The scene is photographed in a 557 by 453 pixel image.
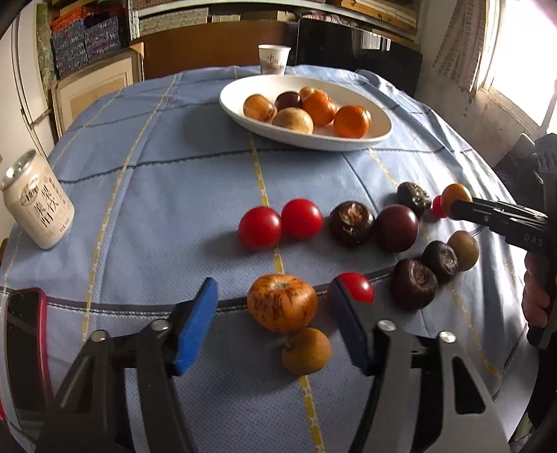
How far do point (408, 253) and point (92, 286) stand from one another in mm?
274

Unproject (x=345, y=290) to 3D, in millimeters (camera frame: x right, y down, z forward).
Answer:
(31, 30, 97)

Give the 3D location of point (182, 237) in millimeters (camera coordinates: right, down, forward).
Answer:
(-76, 9, 165)

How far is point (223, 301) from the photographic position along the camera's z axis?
138mm

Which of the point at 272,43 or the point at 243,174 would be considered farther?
the point at 272,43

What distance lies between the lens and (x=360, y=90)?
0.462 metres

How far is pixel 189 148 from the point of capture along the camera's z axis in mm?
236

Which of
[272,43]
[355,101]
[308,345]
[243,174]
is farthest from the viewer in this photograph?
[272,43]

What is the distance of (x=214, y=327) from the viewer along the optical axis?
12.7 centimetres

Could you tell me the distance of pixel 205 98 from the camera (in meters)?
0.337

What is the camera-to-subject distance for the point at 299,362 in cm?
10.1

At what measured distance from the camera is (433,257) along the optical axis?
0.499ft

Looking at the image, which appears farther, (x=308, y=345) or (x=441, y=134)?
(x=441, y=134)

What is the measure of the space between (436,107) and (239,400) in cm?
184.8

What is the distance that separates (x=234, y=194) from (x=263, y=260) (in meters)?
0.071

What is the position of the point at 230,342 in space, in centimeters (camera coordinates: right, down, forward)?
(-2.9, 7.2, 12.2)

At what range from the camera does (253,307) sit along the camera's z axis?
11.6 centimetres

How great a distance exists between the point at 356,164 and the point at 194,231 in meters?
0.195

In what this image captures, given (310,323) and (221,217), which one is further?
(221,217)

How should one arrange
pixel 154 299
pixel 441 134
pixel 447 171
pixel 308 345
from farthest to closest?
pixel 441 134 > pixel 447 171 > pixel 154 299 > pixel 308 345

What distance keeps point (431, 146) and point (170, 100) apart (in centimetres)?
49.7

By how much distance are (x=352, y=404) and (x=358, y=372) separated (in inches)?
0.88

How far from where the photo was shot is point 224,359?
115 millimetres
